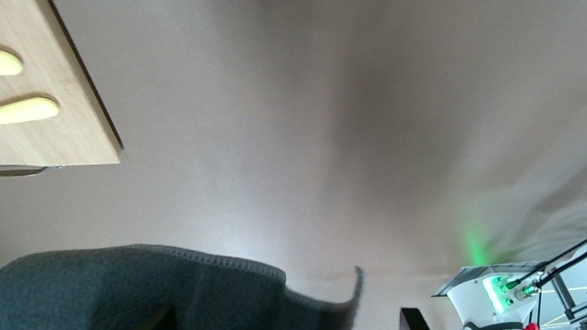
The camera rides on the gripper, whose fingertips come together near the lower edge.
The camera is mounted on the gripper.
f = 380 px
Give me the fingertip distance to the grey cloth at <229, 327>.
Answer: 2.6 centimeters
